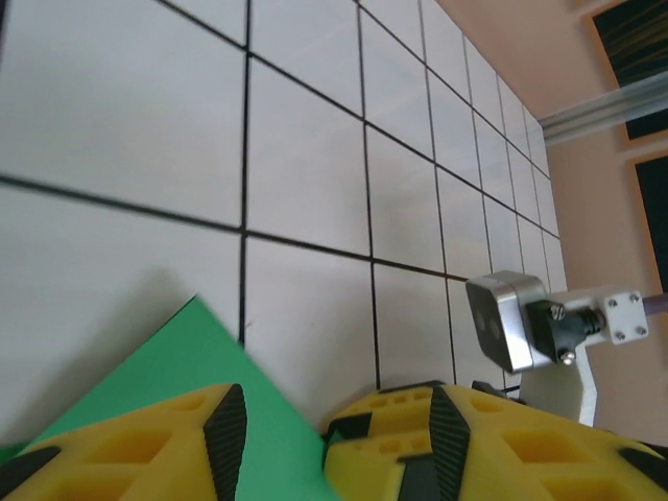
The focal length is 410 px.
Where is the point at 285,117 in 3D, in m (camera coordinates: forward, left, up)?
(0.231, 0.026, 0.076)

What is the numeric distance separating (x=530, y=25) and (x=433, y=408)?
57.2cm

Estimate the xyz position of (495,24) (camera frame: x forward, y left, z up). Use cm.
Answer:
(50.2, -20.0, 28.1)

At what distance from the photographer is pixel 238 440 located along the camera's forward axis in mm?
91

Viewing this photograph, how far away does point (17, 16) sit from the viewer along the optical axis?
0.463ft

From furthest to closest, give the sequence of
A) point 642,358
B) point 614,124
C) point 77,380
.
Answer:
point 614,124 > point 642,358 > point 77,380

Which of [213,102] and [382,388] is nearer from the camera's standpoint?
[213,102]

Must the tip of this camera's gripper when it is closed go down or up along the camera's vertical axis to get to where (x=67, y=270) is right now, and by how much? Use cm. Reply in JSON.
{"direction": "up", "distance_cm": 2.8}

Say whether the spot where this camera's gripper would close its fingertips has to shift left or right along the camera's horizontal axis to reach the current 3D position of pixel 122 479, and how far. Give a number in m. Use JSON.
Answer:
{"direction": "left", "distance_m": 0.031}

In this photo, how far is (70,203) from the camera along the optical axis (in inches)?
5.62

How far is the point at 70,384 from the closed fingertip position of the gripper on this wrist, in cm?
9.6

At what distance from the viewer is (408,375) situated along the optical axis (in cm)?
27.6

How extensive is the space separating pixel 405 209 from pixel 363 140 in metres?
0.061

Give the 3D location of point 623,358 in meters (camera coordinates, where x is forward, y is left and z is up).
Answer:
(0.623, -0.445, -0.161)

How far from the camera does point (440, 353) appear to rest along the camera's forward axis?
313 millimetres

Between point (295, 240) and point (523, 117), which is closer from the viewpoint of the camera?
point (295, 240)

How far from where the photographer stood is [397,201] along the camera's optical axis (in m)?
0.303

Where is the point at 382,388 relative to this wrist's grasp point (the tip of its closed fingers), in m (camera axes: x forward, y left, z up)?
(0.159, -0.029, -0.049)

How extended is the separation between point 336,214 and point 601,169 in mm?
648

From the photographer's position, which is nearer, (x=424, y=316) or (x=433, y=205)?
(x=424, y=316)

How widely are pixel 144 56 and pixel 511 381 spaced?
40.2 centimetres

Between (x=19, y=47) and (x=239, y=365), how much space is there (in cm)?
14.1

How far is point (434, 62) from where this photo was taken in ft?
1.319

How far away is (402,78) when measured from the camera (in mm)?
345

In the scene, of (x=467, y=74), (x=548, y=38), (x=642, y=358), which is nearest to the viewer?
(x=467, y=74)

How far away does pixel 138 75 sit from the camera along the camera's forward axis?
170 millimetres

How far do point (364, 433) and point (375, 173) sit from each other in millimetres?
168
